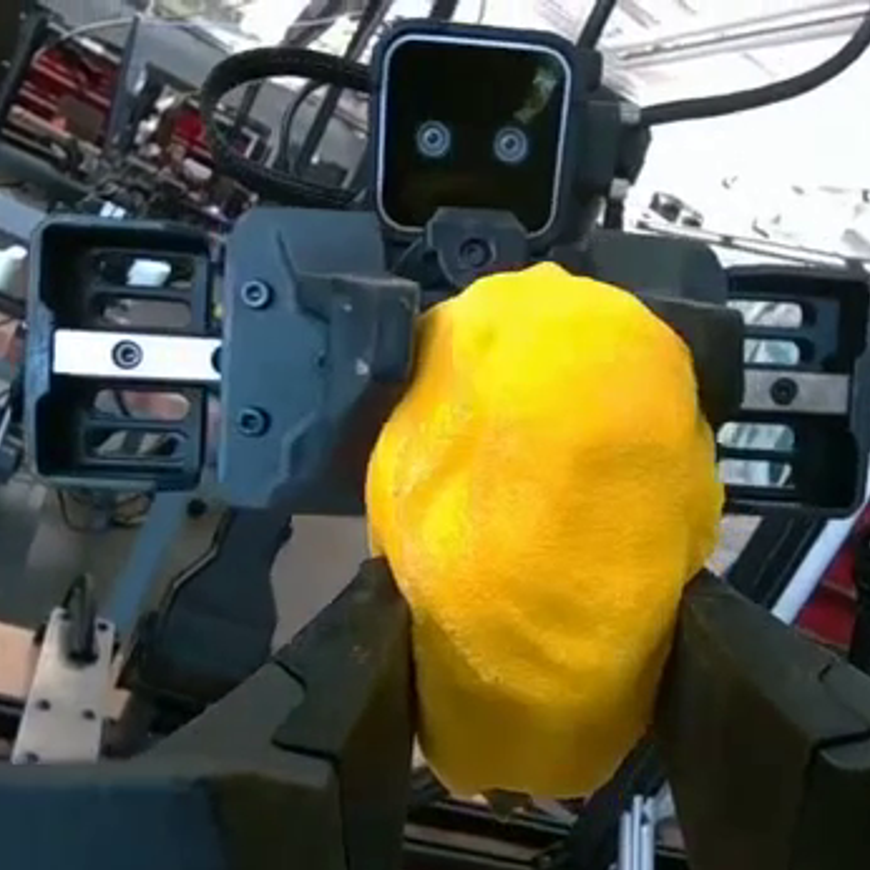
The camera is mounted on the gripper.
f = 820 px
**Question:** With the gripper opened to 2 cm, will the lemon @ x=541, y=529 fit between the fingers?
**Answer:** no

